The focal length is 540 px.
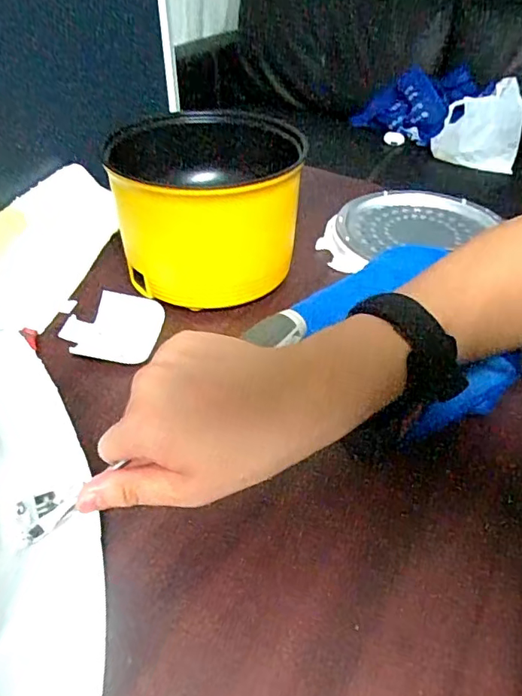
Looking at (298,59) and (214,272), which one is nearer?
(214,272)

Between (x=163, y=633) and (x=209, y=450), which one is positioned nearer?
(x=209, y=450)

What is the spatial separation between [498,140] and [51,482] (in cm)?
166.5

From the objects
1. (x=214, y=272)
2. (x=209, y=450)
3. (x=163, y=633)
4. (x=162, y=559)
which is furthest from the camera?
(x=214, y=272)

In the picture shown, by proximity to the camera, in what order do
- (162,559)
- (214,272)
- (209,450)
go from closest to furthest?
(209,450)
(162,559)
(214,272)

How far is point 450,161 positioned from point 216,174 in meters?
1.371

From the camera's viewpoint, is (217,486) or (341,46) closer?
(217,486)

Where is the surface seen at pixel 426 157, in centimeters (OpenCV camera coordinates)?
(51.7, -59.7, 167.9)

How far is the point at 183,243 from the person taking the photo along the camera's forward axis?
480 mm

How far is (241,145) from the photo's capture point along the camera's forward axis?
53.3cm

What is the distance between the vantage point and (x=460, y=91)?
70.68 inches

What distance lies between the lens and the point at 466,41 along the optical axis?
1626 mm

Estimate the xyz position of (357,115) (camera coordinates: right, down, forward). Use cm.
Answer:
(34.5, -83.2, 191.7)

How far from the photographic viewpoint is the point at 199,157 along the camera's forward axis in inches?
21.17

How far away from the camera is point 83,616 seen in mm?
268

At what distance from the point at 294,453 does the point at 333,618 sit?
0.101 meters

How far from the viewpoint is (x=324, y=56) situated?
1.922 meters

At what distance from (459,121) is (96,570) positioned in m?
1.660

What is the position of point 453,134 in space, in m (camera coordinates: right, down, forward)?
(0.573, -0.639, 1.601)

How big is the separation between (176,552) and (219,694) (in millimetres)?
76

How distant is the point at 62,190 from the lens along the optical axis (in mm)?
586

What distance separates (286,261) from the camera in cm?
50.9

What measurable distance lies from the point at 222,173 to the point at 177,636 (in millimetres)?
422
